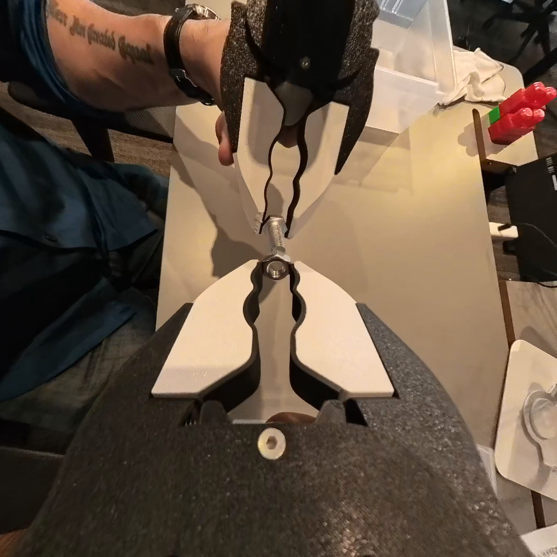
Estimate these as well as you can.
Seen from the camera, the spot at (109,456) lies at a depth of 5.1 cm.
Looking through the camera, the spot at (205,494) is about 4.3 cm away.
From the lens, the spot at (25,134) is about 31.6 cm away.
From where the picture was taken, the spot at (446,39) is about 35.5 cm away.
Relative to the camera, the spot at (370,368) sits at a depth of 6.9 cm.
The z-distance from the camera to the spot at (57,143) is 105.4 cm.
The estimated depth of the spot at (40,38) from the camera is 24.4 cm.
